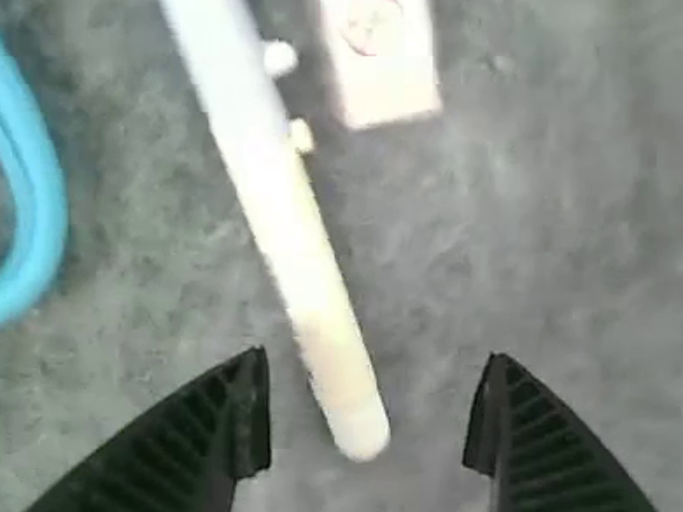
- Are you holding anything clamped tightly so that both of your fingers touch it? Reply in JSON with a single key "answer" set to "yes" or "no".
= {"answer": "no"}
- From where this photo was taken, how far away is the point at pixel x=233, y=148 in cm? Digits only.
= 13.6
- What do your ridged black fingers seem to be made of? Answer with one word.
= Rubber
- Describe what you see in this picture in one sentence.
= Two black ridged gripper fingers reach over a mottled grey surface where a long white and pale yellow rod lies beside a pale rectangular object with a round mark, with a curved blue object at the left edge.
